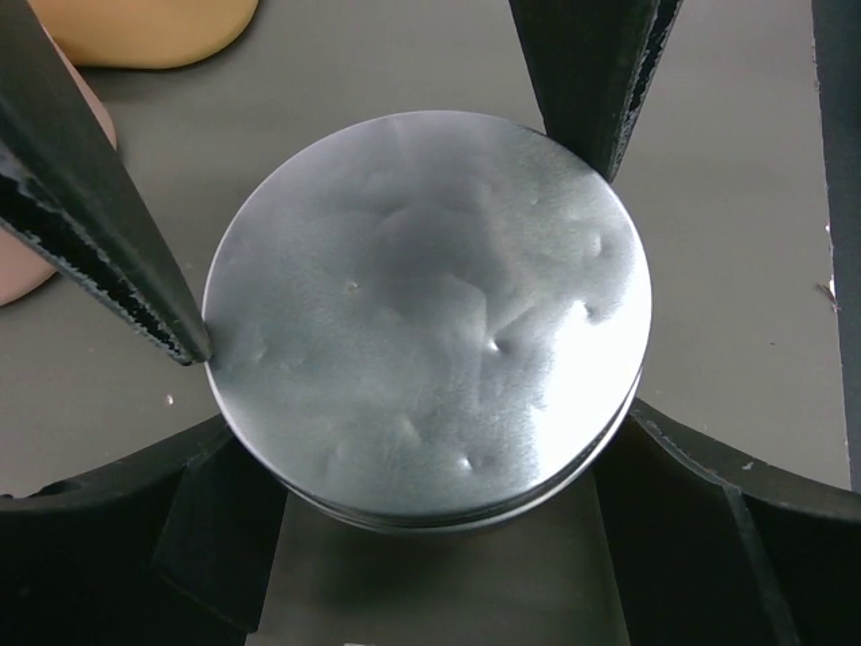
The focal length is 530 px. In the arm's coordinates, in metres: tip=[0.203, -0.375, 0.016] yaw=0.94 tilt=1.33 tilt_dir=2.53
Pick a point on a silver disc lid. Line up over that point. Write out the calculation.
Silver disc lid: pixel (428, 296)
Where the gripper would land: (440, 391)
Gap right in the image ≈ 0.003 m
Gap up in the image ≈ -0.004 m
Image right, in the arm's axes = (cos(yaw), sin(yaw)) = (cos(0.94), sin(0.94)) = (0.590, 0.808)
Image up, in the arm's axes = (-sin(yaw), cos(yaw)) = (-0.808, 0.590)
Move = gap right · image right + gap up · image up = 0.003 · (0.590, 0.808) + (-0.004) · (-0.808, 0.590) = (0.005, 0.000) m
Target = tip + move = (0.203, -0.375) + (0.005, 0.000) = (0.208, -0.375) m
Length of the move = √(0.005² + 0.000²) = 0.005 m
Already lined up (within 0.02 m)? 0.005 < 0.02, so yes
